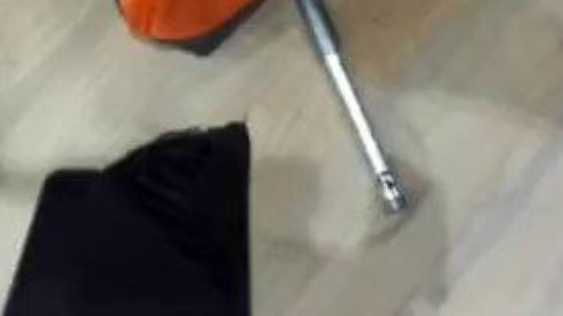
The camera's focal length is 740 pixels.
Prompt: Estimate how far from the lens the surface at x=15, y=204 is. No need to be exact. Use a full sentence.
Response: The estimated depth of the surface at x=15, y=204 from the camera is 16 inches.

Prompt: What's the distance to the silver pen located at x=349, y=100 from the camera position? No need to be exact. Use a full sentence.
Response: The picture puts the silver pen located at x=349, y=100 at a depth of 17 inches.

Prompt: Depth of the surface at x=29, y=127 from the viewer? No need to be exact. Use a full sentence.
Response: The camera is separated from the surface at x=29, y=127 by 16 inches.

